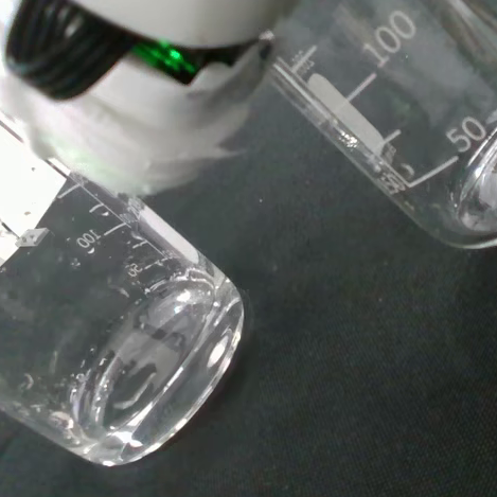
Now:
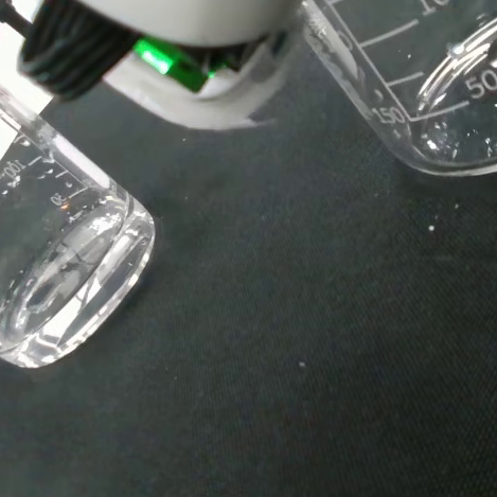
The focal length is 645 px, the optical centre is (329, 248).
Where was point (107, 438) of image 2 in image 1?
out of view
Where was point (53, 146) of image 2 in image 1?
[141, 220]
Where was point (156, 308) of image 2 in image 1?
[258, 404]
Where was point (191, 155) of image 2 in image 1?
[272, 217]
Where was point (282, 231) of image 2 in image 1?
[409, 317]
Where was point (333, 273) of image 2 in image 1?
[495, 380]
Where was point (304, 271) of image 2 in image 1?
[453, 373]
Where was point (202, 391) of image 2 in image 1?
out of view
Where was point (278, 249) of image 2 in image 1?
[408, 340]
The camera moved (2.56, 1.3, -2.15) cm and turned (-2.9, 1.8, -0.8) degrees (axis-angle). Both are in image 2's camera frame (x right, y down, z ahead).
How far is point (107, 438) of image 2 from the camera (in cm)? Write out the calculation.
Same point in image 1: out of view, so can't triangulate
Estimated depth ≈ 15.3 cm
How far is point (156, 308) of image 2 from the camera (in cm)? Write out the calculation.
Same point in image 1: (258, 404)
Lens distortion: small
With the camera's turn undone = (258, 404) rotated by (2.9, -1.8, 0.8) degrees = (236, 369)
Parallax in x = 236 - 156 = 80 px
Pixels from centre = 236 - 329 = -93 px
Depth = (focal length × move right - pixels from centre × move ahead) / parallax = (645 × 2.56 - (-93) × (-2.15)) / 80 = (1651.2 - 199.95) / 80 = 1451.25 / 80 = 18.1 cm
